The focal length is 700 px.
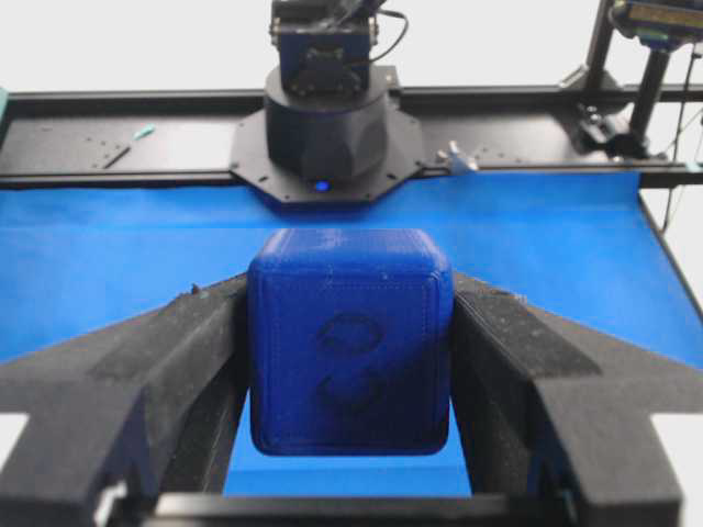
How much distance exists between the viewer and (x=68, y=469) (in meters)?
0.075

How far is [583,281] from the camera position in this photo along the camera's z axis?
0.613m

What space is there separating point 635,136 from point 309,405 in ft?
2.400

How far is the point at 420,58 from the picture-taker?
0.923m

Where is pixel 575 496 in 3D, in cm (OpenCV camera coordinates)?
(2.6, 2.6, 7.7)

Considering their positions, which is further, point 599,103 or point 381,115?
point 599,103

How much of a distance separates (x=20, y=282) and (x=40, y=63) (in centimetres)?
43.4

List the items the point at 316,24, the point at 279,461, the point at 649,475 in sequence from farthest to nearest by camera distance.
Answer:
the point at 316,24, the point at 279,461, the point at 649,475

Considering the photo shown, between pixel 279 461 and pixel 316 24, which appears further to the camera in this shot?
pixel 316 24

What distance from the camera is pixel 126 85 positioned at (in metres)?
0.875

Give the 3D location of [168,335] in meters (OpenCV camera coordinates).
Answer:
(-0.028, 0.012, 0.113)

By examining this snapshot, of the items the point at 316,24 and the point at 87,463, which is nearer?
the point at 87,463

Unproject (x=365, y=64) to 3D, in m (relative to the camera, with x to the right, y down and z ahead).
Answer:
(0.024, -0.181, 0.649)

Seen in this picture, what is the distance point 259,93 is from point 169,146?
0.415ft

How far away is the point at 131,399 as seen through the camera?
3.53 inches

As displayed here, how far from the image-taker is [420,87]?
830mm

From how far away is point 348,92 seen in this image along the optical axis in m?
0.658

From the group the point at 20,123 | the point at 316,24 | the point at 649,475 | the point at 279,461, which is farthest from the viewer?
the point at 20,123

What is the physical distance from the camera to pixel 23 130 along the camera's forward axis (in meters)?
0.794

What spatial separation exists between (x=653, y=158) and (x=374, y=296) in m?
0.714

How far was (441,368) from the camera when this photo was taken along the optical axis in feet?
0.438

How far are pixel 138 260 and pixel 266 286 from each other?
0.526m

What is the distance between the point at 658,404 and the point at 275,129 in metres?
0.613
